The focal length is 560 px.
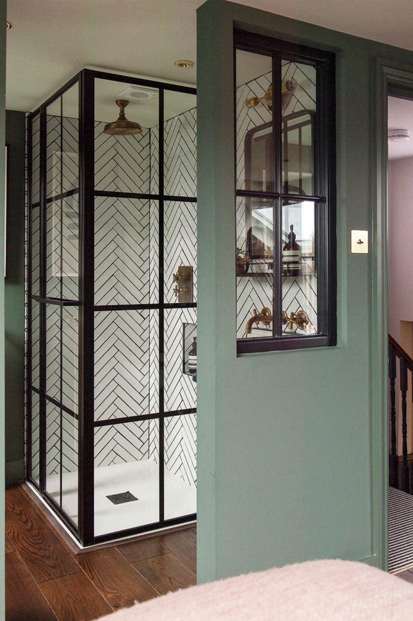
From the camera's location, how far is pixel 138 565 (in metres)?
2.72

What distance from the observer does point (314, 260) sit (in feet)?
8.16

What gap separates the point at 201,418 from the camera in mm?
2221

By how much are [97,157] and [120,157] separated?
6.5 inches

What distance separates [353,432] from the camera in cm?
247

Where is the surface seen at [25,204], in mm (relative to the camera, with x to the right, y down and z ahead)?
(-1226, -715, 3801)

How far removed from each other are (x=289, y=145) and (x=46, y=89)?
1.63m

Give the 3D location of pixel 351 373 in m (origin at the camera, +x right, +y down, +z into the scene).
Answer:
(0.64, 0.28, 2.47)

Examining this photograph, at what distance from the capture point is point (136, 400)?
143 inches

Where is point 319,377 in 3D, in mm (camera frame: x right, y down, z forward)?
(479, 284, 2375)

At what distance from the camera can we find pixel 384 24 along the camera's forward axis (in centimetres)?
234

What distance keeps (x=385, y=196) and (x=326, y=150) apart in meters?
0.36

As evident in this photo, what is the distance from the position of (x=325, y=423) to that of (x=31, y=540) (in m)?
1.71

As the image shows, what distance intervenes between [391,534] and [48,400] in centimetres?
211

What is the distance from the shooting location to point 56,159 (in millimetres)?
3279

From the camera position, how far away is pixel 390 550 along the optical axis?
2850 mm

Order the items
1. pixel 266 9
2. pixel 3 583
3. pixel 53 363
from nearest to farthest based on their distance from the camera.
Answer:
pixel 3 583
pixel 266 9
pixel 53 363

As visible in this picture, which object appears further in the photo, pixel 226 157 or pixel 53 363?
pixel 53 363

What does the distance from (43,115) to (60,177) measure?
0.49 m

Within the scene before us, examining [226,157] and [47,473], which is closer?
[226,157]

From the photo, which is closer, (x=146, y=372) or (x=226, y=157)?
(x=226, y=157)

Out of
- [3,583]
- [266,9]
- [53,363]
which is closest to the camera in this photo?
[3,583]

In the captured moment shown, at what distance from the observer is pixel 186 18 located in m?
2.28
